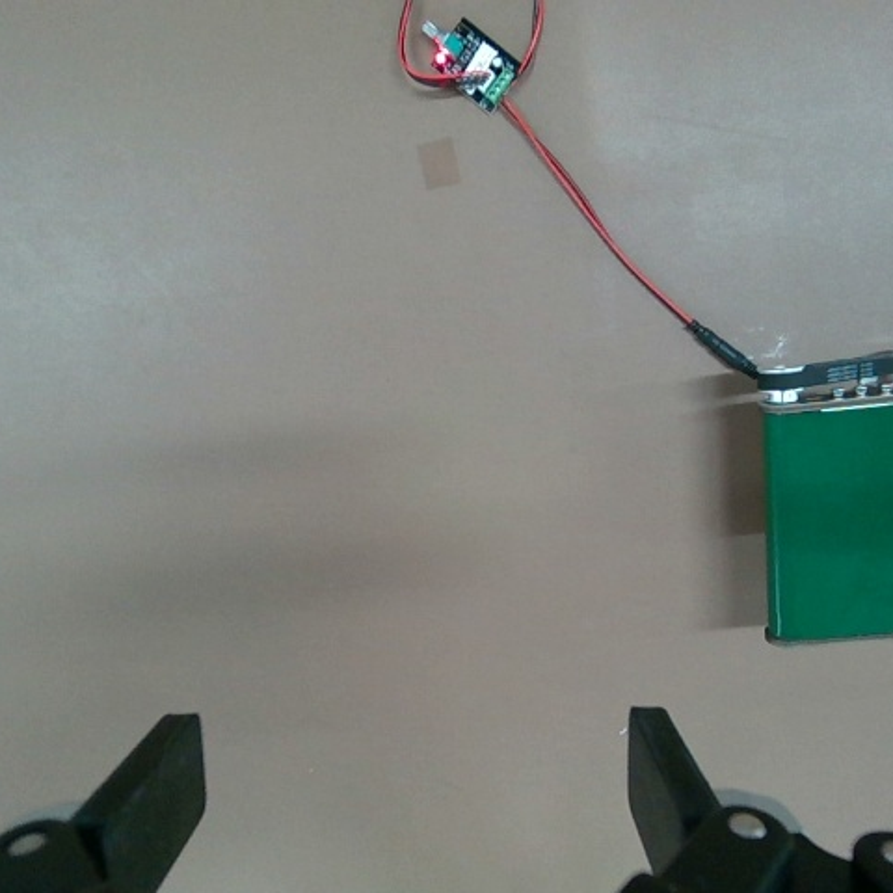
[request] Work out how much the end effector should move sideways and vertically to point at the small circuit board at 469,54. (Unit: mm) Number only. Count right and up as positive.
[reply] +13, +290
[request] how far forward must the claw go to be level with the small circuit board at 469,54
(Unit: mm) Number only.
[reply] 319
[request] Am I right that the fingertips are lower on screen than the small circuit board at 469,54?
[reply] yes
